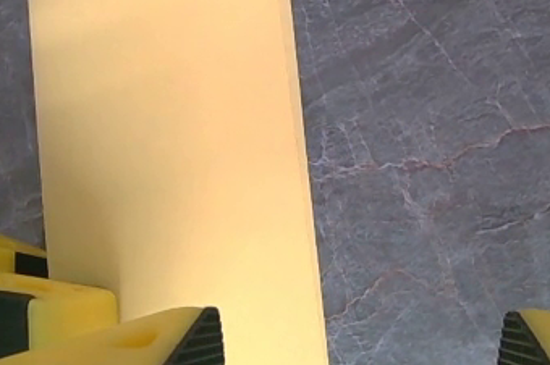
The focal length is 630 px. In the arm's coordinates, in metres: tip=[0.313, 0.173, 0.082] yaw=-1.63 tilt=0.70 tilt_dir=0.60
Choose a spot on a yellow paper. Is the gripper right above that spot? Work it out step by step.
Yellow paper: pixel (175, 172)
Where the gripper would land: (489, 263)
Gap right in the image ≈ -0.097 m
Gap up in the image ≈ 0.021 m
Image right, in the arm's axes = (cos(yaw), sin(yaw)) = (cos(-1.63), sin(-1.63)) = (-0.059, -0.998)
Image up, in the arm's axes = (-sin(yaw), cos(yaw)) = (0.998, -0.059)
Move = gap right × image right + gap up × image up = -0.097 × (-0.059, -0.998) + 0.021 × (0.998, -0.059) = (0.027, 0.096) m
Target = tip + move = (0.313, 0.173) + (0.027, 0.096) = (0.340, 0.269) m
Length of the move = √(0.027² + 0.096²) = 0.100 m
Lined up (within 0.02 m)? 0.100 ≥ 0.02, so no
